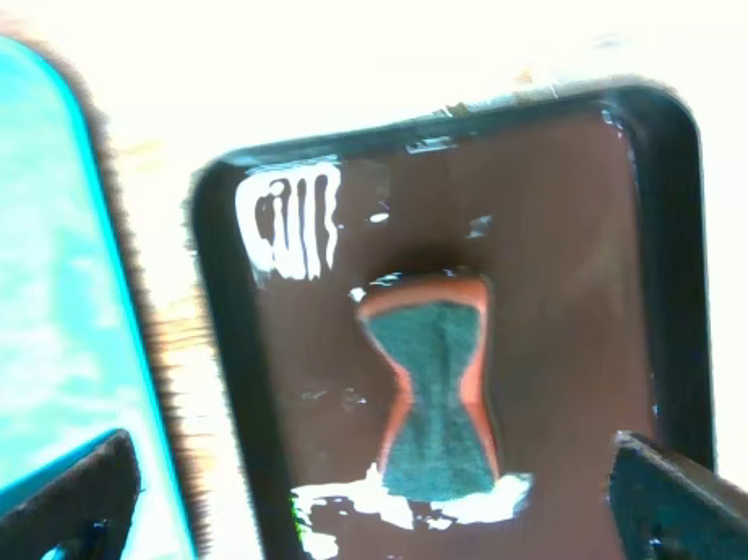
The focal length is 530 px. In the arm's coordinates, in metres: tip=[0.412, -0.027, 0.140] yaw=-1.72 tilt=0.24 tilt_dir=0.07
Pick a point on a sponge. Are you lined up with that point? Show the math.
Sponge: pixel (425, 315)
Where the gripper would land: (389, 296)
Gap right in the image: about 0.014 m
Gap up in the image: about -0.006 m
Image right, in the arm's axes = (cos(yaw), sin(yaw)) = (cos(-1.72), sin(-1.72)) = (-0.149, -0.989)
Image up, in the arm's axes = (-sin(yaw), cos(yaw)) = (0.989, -0.149)
Move = gap right * image right + gap up * image up = 0.014 * (-0.149, -0.989) + (-0.006) * (0.989, -0.149) = (-0.008, -0.013) m
Goal = tip + move = (0.412, -0.027) + (-0.008, -0.013) = (0.404, -0.040) m
Distance to move = sqrt((-0.008)^2 + (-0.013)^2) = 0.015 m
Lined up (within 0.02 m)? 0.015 < 0.02, so yes
